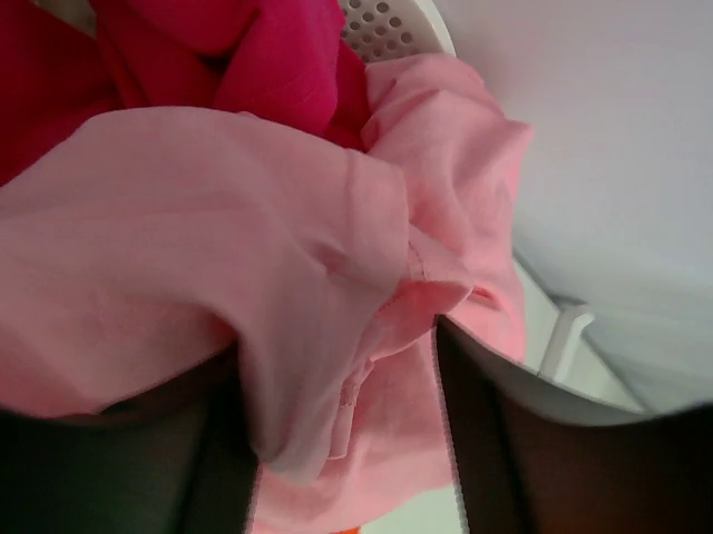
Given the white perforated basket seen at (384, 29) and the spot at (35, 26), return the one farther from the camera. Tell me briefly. The white perforated basket seen at (384, 29).
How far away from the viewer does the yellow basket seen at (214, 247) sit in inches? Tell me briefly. I can't answer that: there isn't a yellow basket in the photo.
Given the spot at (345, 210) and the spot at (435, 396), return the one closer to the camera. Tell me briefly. I'd say the spot at (345, 210).
